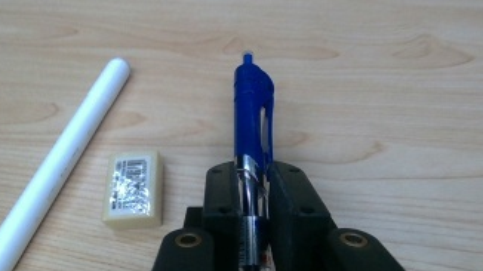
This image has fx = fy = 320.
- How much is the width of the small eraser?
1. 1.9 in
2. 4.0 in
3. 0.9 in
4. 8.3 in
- 3
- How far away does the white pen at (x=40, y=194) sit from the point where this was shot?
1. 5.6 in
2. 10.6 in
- 1
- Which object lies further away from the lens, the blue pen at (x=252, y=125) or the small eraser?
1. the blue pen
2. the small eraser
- 2
